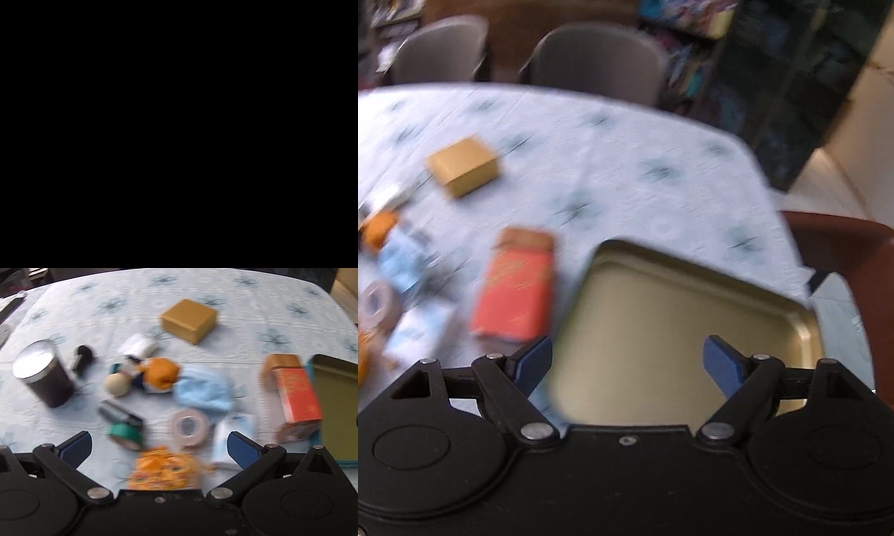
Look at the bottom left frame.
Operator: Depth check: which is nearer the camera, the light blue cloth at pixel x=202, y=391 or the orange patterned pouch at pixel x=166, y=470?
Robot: The orange patterned pouch
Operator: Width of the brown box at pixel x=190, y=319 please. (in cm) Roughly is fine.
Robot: ~10 centimeters
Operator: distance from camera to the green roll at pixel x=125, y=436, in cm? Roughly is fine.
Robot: ~25 centimeters
